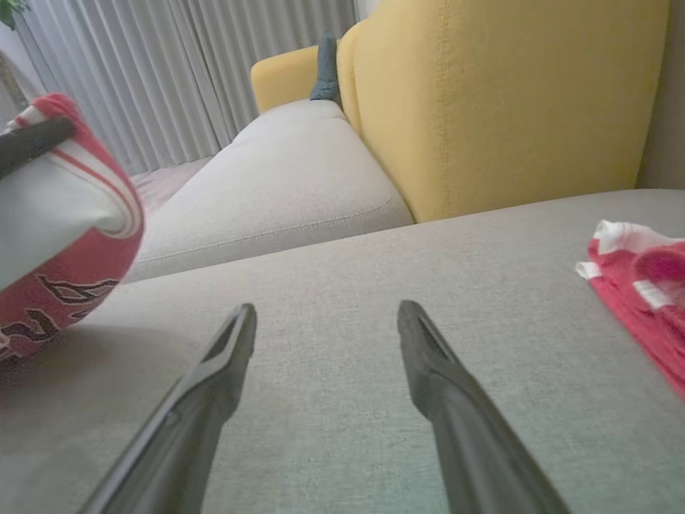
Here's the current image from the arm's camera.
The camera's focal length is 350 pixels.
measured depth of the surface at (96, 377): 10 inches
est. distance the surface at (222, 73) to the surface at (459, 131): 136 inches
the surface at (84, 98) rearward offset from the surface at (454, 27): 111 inches
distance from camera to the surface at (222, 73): 131 inches
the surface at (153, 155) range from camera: 140 inches
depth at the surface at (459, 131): 19 inches
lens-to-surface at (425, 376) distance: 3 inches
